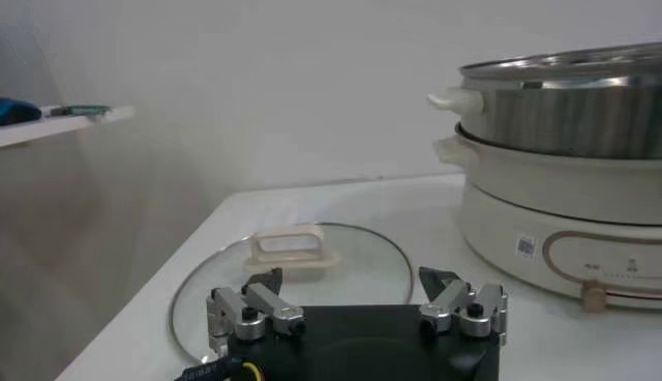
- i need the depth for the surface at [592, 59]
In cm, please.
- 44.6cm
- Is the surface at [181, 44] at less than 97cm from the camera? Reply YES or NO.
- YES
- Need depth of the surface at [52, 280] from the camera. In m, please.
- 0.852m
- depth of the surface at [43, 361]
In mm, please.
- 959mm
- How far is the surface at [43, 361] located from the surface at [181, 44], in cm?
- 98.4cm
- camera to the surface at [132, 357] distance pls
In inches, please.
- 12.7in
